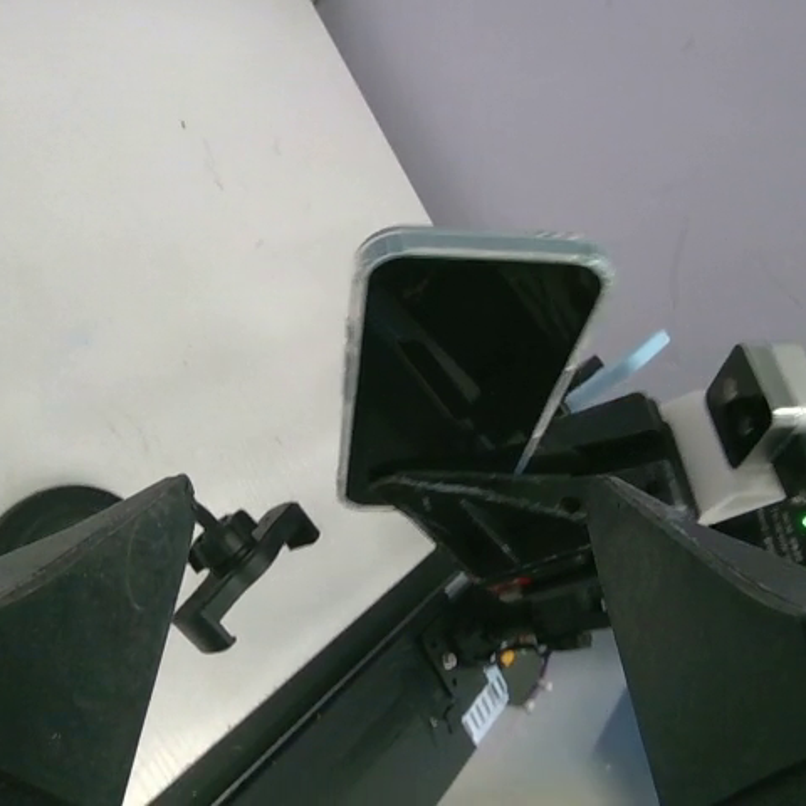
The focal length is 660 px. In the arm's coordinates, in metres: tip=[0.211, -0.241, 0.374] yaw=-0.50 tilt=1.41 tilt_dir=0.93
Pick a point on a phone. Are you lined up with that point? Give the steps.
Phone: at (469, 378)
Going straight down, the gripper lands at: (7, 648)
Offset right in the image ≈ 0.054 m
Offset up in the image ≈ 0.058 m
Image right, in the arm's axes = (cos(yaw), sin(yaw)) = (cos(-0.50), sin(-0.50)) = (0.878, -0.479)
Image up, in the arm's axes = (-sin(yaw), cos(yaw)) = (0.479, 0.878)
Move = offset right × image right + offset up × image up = 0.054 × (0.878, -0.479) + 0.058 × (0.479, 0.878) = (0.075, 0.025) m
New position = tip + move = (0.211, -0.241) + (0.075, 0.025) = (0.286, -0.216) m
Length of the move = √(0.075² + 0.025²) = 0.079 m
Lined up (within 0.02 m)? 0.079 ≥ 0.02, so no
